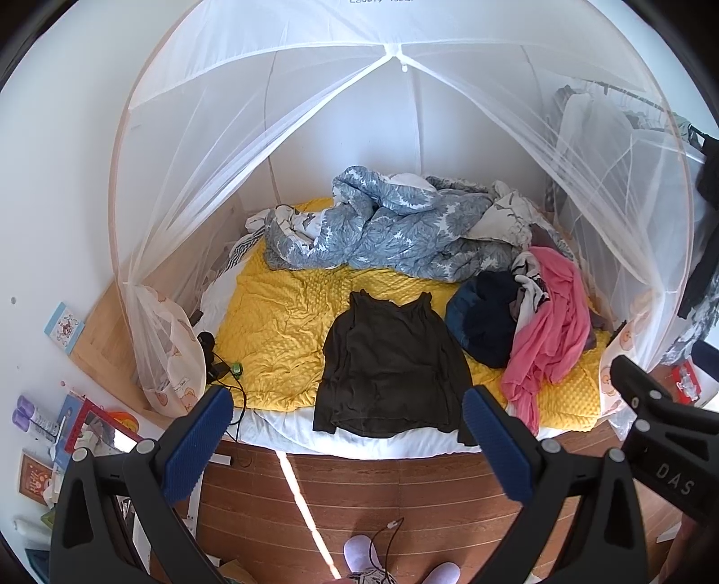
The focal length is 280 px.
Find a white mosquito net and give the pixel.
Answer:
[270,135]

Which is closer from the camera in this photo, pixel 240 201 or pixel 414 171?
pixel 414 171

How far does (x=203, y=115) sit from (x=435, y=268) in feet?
3.015

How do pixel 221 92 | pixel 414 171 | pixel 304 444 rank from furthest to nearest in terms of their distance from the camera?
pixel 414 171 → pixel 304 444 → pixel 221 92

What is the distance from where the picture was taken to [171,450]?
0.064 meters

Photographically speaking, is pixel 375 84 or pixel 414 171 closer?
pixel 375 84

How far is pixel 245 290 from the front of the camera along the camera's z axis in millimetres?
1138

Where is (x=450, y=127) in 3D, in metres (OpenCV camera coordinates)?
(0.565, -1.018, 1.233)

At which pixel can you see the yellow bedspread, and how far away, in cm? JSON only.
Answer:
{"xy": [279, 324], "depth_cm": 100.0}

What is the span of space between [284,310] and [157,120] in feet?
2.702

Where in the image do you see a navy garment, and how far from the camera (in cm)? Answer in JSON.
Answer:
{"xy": [485, 315], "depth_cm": 80.4}

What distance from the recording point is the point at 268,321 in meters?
1.013

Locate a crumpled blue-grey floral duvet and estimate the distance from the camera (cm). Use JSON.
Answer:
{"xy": [387, 229], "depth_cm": 95.8}

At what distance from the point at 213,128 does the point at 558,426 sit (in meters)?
1.193

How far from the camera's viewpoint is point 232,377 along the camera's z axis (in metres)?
0.857

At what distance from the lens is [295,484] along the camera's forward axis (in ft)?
2.984

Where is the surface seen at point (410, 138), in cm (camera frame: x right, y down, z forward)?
(34.0, -95.6, 131.2)

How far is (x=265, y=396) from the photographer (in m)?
0.784

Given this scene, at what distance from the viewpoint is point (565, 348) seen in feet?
2.265

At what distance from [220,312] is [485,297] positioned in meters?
1.035

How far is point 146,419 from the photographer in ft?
2.620
